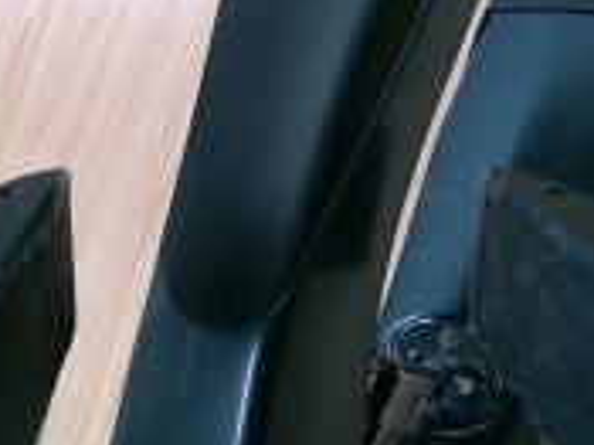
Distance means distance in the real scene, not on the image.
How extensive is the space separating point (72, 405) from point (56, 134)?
4.77 inches

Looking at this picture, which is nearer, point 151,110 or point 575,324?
point 575,324

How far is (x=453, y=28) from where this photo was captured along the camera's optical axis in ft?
0.349

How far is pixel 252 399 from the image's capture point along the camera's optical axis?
10.4cm

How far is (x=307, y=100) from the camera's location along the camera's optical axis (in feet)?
0.330

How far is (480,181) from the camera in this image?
0.176 m

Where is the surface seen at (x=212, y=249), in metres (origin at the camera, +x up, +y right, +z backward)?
(-0.004, -0.013, -0.108)

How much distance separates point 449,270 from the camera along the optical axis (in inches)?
6.92

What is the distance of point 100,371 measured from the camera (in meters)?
0.268

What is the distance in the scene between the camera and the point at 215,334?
0.352 feet

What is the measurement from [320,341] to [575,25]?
4.13 inches

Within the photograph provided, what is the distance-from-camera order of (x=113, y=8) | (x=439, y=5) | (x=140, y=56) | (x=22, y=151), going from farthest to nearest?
1. (x=22, y=151)
2. (x=113, y=8)
3. (x=140, y=56)
4. (x=439, y=5)

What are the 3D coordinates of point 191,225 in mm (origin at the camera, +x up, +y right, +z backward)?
(0, -16, -110)

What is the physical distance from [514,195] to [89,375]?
0.210 meters

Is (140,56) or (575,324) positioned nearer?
(575,324)

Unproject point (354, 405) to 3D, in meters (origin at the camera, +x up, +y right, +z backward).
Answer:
(-0.028, 0.008, -0.116)

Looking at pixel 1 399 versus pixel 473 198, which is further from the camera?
pixel 473 198

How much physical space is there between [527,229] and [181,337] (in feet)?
0.166

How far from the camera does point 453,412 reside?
0.542 ft

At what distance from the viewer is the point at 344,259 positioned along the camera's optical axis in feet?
0.349

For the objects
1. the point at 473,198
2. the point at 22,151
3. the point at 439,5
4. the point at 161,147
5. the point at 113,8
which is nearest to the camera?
the point at 439,5

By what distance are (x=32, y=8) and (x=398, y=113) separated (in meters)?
0.311

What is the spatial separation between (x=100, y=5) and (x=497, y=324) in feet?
0.881
